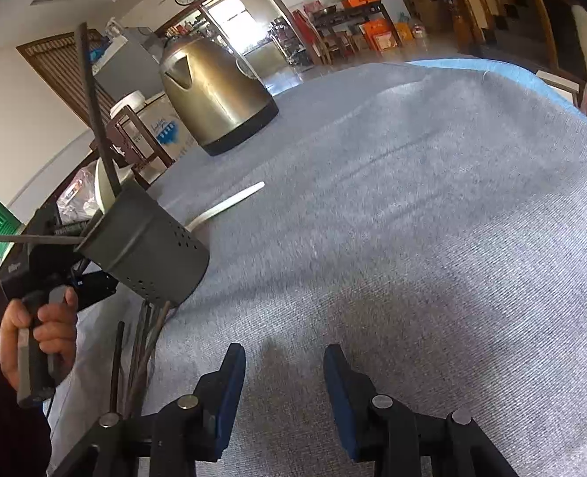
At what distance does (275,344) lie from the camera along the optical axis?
137 millimetres

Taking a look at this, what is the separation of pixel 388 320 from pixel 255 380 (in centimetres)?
7.6

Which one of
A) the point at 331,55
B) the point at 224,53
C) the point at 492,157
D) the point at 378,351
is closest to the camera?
the point at 378,351

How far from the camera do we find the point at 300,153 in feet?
0.859

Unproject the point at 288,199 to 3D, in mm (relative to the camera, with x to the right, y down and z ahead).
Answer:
(-4, -32, 219)

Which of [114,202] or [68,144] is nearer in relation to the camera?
[114,202]

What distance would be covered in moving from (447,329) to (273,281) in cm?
10.7

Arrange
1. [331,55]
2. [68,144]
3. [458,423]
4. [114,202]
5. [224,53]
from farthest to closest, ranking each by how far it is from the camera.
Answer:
1. [331,55]
2. [68,144]
3. [224,53]
4. [114,202]
5. [458,423]

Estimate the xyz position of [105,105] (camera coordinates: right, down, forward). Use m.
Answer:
(-1.840, -1.444, 2.003)

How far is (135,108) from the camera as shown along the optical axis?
1.624 metres

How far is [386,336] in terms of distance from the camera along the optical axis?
0.364 feet

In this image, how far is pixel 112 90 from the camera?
2052 mm

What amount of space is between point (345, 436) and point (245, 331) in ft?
0.328

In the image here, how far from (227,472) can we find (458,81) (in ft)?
1.199

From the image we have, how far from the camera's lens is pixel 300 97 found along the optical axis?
1.366 ft

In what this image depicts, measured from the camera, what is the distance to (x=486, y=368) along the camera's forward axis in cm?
7.7

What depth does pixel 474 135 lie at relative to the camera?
0.510 ft

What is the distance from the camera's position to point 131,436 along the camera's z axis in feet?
0.169

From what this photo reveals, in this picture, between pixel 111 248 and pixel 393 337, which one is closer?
pixel 393 337

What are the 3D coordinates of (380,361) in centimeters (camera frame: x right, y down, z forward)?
(3.9, 5.3, 10.5)

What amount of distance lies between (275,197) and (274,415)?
171 millimetres

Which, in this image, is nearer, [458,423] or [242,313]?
[458,423]

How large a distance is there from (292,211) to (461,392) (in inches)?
6.53
